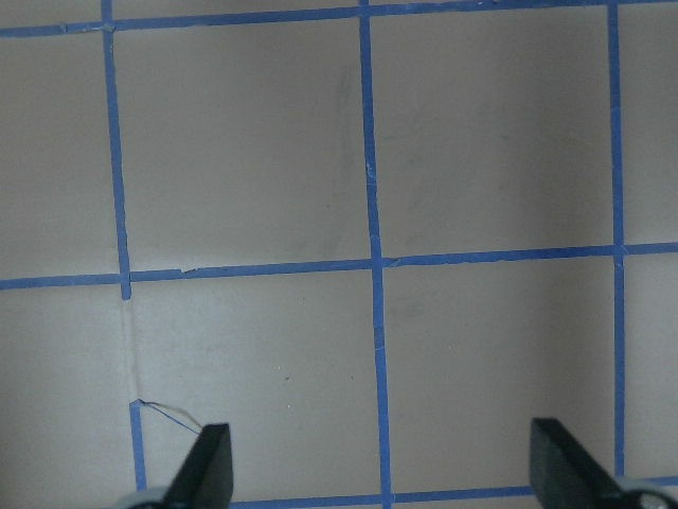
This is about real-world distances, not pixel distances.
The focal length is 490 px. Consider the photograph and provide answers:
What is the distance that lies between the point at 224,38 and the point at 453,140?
0.783ft

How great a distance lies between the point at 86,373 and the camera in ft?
1.597

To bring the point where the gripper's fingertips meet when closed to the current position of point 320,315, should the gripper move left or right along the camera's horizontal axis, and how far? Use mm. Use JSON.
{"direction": "left", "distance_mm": 32}

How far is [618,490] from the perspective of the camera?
112 millimetres

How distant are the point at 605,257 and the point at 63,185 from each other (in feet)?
1.746

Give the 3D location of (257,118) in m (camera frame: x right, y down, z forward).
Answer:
(-0.080, -0.130, 0.471)

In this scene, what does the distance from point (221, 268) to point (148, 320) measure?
0.089 metres

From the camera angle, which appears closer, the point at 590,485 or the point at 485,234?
the point at 590,485

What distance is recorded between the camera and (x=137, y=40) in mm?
465

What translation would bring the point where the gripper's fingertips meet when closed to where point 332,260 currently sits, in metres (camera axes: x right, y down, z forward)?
(-0.021, -0.052, 0.321)

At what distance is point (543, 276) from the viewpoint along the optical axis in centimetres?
48.4

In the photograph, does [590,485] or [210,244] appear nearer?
[590,485]

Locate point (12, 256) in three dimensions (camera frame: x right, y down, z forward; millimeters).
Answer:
(-321, 1, 478)

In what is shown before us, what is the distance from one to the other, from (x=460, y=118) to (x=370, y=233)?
14.0 cm

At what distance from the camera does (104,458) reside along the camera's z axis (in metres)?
0.493

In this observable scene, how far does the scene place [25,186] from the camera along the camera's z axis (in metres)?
0.474

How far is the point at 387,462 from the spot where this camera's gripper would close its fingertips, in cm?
37.0

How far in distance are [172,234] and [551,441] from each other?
417 mm

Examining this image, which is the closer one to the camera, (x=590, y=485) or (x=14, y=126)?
(x=590, y=485)

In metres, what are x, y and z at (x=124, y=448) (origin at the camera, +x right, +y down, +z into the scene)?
(-0.217, 0.194, 0.492)

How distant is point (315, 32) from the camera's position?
1.528 feet

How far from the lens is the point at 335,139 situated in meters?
0.473

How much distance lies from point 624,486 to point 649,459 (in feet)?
0.123

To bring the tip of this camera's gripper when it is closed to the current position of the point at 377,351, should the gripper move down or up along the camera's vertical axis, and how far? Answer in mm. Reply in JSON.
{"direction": "down", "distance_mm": 38}

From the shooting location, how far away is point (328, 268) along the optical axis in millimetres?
482
